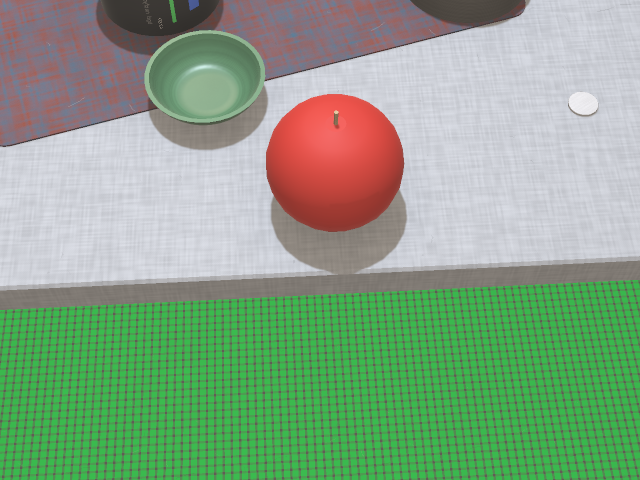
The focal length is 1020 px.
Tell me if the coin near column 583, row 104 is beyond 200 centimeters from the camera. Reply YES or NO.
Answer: NO
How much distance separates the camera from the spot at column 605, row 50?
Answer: approximately 71.5 centimeters
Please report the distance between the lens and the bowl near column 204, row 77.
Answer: approximately 69.4 centimeters
